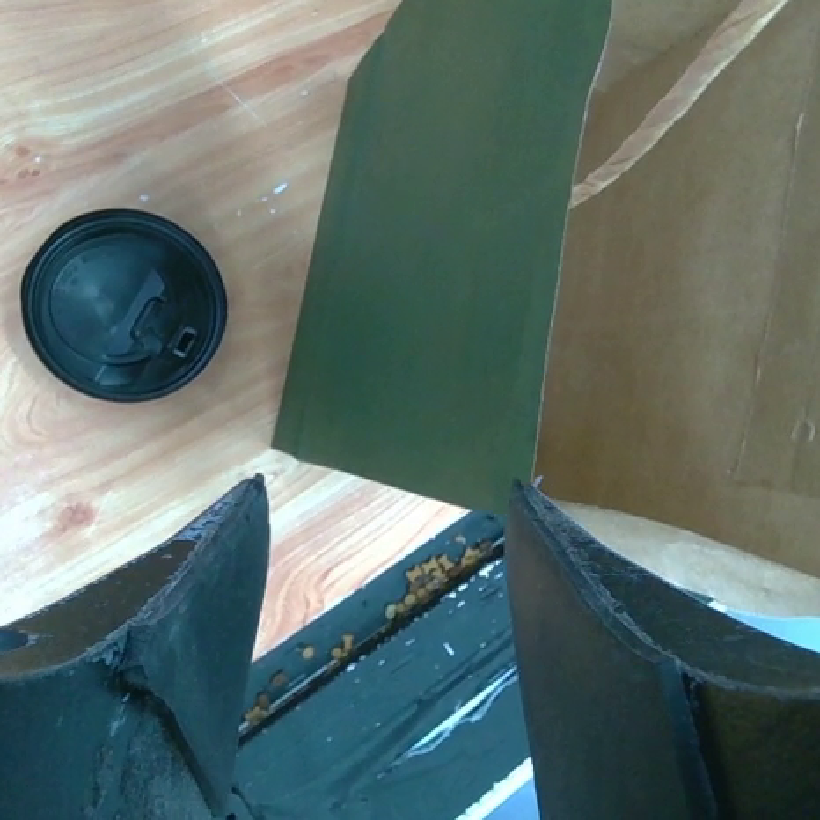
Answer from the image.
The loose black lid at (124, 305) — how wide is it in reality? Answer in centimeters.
9.2
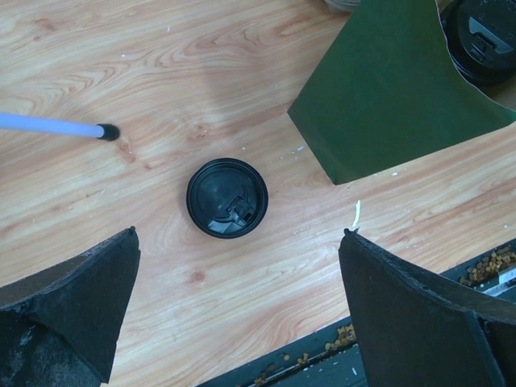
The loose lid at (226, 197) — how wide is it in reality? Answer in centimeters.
9.3
